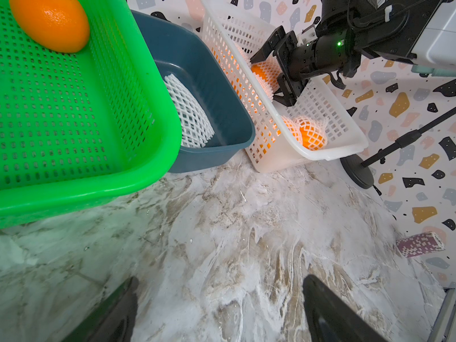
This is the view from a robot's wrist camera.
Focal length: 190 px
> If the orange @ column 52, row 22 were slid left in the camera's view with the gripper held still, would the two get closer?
no
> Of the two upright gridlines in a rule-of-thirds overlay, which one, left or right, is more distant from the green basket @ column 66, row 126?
right
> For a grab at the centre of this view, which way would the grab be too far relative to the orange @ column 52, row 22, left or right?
right
